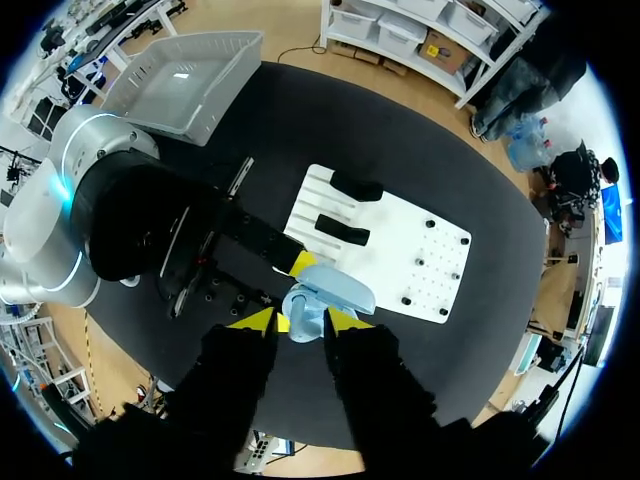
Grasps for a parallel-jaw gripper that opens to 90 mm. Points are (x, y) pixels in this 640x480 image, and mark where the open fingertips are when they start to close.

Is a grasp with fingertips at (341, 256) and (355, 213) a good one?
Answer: Yes

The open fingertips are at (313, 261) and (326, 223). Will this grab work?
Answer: No

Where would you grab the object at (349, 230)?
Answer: [[333, 247], [344, 216]]

